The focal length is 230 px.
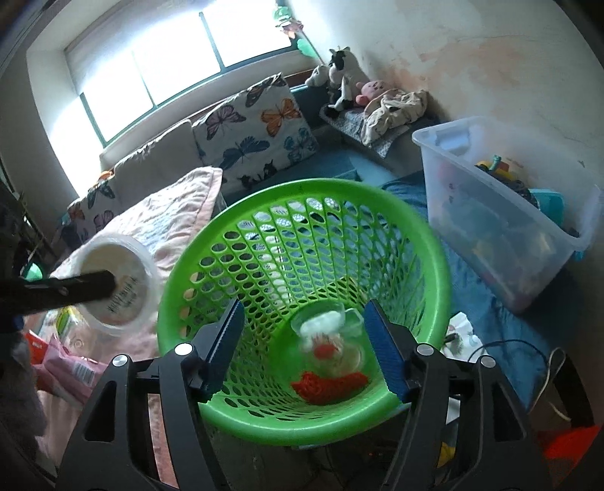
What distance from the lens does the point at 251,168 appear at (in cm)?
109.0

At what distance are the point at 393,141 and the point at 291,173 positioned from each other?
0.52m

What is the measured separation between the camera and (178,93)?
4.962 feet

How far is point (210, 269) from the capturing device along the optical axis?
264 mm

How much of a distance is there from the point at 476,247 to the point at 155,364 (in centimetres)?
54.1

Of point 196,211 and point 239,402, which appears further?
point 196,211

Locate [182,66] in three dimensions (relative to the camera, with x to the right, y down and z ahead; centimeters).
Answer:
(-106.1, -154.8, 137.7)

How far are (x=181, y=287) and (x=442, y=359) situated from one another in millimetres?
242

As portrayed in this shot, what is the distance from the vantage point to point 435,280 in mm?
156

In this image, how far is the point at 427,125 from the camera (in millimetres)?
676

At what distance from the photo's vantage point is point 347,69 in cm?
88.8

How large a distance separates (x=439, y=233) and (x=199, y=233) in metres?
0.54

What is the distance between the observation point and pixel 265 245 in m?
0.32

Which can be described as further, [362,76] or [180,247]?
[362,76]

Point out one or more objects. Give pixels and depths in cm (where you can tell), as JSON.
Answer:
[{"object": "blurred clear cup", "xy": [328, 336]}, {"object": "basket", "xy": [302, 186], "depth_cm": 28.2}, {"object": "red net", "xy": [328, 383]}]

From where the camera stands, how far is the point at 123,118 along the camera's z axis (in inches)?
56.88

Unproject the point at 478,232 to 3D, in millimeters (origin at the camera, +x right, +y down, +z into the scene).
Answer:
(354, -22, 376)

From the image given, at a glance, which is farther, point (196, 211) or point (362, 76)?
point (362, 76)
